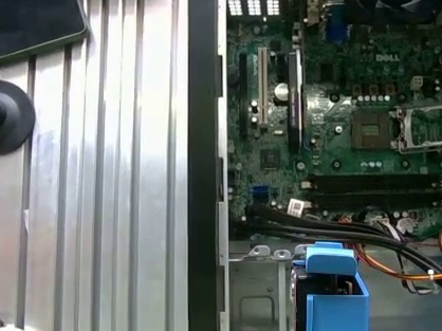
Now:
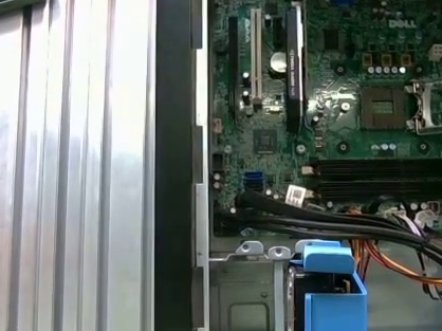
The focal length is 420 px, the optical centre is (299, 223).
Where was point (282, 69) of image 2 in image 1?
[285, 98]
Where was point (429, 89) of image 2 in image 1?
[410, 114]
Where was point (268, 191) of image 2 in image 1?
[272, 202]
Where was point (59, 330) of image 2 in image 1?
[97, 319]
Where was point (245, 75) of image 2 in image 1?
[254, 104]
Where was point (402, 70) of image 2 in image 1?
[387, 98]
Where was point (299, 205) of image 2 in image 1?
[299, 215]
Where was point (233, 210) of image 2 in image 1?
[243, 218]
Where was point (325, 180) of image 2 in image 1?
[321, 192]
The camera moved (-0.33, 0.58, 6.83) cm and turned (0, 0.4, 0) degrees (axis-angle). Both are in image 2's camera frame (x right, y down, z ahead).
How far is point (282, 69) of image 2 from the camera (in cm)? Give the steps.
Match in image 1: (285, 98)
Lens distortion: small
Corrected for the turn = (285, 98) rotated by (0, -0.4, 0) degrees = (282, 98)
Shift in y = 98 − 69 = 29 px
Pixels from centre = 98 − 223 = -125 px
Depth = (focal length × move down − pixels from centre × move ahead) / shift = (420 × 0.58 − (-125) × 6.83) / 29 = (243.6 − (-853.75)) / 29 = 1097.35 / 29 = 37.8 cm
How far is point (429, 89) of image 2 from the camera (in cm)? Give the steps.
Match in image 1: (410, 114)
Lens distortion: small
Corrected for the turn = (410, 114) rotated by (0, -0.4, 0) degrees = (407, 114)
Shift in y = 114 − 89 = 25 px
Pixels from centre = 114 − 223 = -109 px
Depth = (focal length × move down − pixels from centre × move ahead) / shift = (420 × 0.58 − (-109) × 6.83) / 25 = (243.6 − (-744.47)) / 25 = 988.07 / 25 = 39.5 cm
